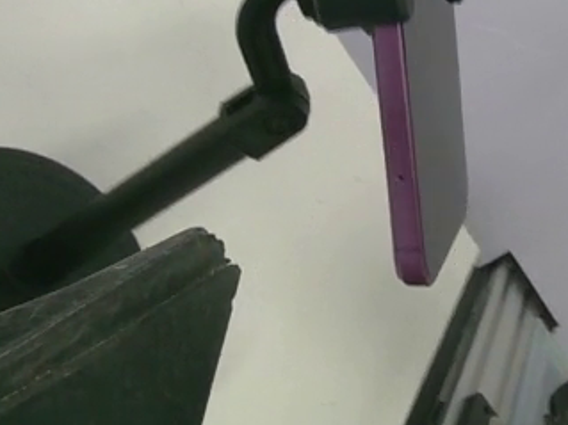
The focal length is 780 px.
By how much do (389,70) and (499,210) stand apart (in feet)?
1.86

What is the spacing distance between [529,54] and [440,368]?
0.29 m

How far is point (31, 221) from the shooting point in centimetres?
34.2

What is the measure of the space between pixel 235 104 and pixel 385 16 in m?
0.09

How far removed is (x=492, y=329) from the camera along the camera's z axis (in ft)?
2.10

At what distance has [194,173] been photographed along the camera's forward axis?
271 mm

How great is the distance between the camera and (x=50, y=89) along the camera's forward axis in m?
0.40

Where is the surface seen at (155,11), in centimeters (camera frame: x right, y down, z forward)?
(-7.5, -12.3, 49.5)

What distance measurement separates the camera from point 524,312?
711 millimetres

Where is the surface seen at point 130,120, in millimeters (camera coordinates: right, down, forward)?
(-77, -49, 434)

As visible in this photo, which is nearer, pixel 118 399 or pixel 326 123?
pixel 118 399

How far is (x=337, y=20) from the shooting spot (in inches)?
7.03

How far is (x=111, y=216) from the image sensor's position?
297 millimetres

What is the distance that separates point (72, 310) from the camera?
0.11m

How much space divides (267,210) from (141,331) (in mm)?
366

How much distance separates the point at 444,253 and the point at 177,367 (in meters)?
0.10

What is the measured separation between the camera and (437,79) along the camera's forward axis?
21.0 centimetres

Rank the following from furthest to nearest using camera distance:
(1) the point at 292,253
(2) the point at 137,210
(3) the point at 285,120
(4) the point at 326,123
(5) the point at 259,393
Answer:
(4) the point at 326,123
(1) the point at 292,253
(5) the point at 259,393
(2) the point at 137,210
(3) the point at 285,120

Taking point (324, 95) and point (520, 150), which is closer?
point (324, 95)

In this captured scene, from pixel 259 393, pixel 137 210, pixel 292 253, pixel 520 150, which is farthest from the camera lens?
pixel 520 150

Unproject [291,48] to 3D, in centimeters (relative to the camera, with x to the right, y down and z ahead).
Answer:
(0.7, -12.6, 60.2)

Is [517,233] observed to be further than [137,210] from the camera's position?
Yes

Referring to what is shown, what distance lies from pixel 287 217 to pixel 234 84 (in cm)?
9.7
